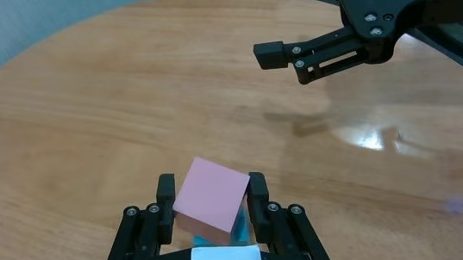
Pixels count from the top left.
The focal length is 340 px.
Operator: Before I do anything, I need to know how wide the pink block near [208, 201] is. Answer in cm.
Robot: 2.9 cm
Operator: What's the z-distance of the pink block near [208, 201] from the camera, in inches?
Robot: 6.4 in
